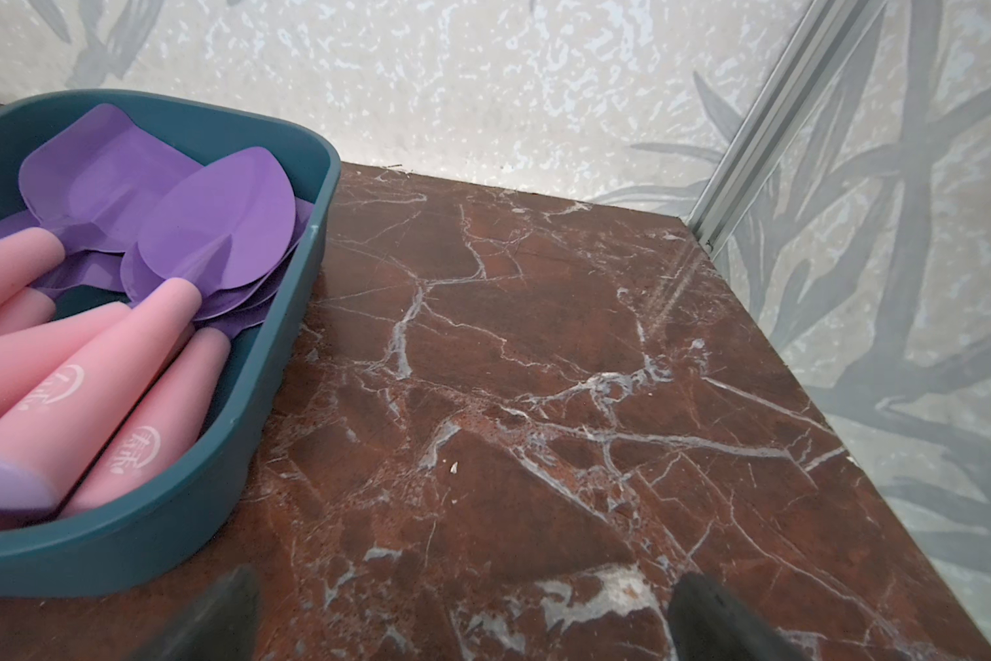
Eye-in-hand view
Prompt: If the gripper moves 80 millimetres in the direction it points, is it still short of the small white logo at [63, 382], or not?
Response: no

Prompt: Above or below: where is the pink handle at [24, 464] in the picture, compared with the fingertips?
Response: above

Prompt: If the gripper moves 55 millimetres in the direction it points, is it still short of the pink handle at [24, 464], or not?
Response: no

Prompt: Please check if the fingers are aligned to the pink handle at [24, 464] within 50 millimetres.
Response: no

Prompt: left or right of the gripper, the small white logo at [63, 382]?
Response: left

